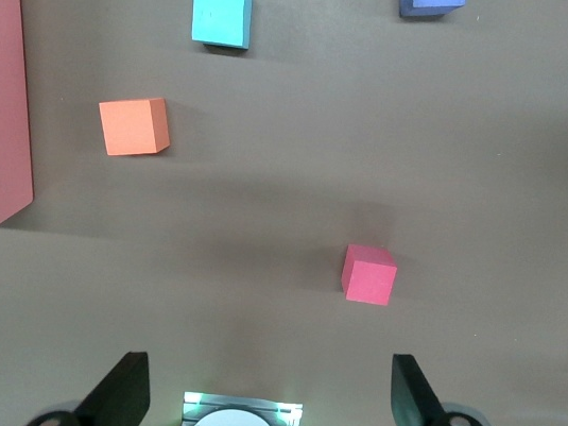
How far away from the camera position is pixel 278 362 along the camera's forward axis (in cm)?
65.9

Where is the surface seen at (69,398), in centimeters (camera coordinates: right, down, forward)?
(-35.0, 30.3, 68.3)

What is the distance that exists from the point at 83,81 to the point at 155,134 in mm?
132

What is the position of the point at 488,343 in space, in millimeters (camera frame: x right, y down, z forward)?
(328, 209, 646)

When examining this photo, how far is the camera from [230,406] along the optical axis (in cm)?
68.5

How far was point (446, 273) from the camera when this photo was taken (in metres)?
0.608

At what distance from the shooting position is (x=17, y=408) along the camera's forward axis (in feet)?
2.261

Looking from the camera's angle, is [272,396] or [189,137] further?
[272,396]

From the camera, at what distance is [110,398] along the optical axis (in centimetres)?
12.1

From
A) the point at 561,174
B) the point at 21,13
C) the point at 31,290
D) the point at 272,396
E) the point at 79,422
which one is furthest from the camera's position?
the point at 272,396

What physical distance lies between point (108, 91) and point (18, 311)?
36.6 cm

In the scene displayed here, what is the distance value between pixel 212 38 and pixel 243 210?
229mm

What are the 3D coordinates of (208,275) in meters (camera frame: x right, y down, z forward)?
(-0.111, 0.092, 0.612)

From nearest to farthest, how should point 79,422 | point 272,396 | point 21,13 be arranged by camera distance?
point 79,422
point 21,13
point 272,396

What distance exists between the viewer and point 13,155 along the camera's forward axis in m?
0.517

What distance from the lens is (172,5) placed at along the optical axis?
0.501m

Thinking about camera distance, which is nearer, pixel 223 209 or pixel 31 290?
pixel 223 209

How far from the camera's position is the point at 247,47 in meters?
0.500

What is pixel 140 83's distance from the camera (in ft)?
1.737

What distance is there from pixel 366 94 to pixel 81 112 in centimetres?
37.3

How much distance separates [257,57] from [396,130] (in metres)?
0.205

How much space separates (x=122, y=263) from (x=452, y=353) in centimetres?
53.0

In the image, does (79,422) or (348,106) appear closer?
(79,422)
